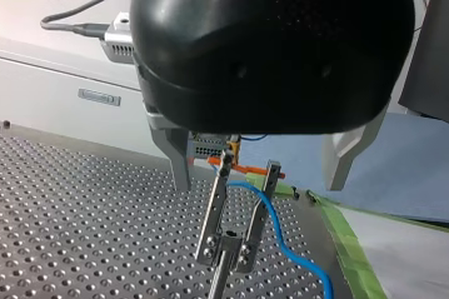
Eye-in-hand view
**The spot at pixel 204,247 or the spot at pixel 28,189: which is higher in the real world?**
spot at pixel 204,247

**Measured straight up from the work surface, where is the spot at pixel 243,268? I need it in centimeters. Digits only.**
10.9

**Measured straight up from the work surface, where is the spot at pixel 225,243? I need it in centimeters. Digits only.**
12.1

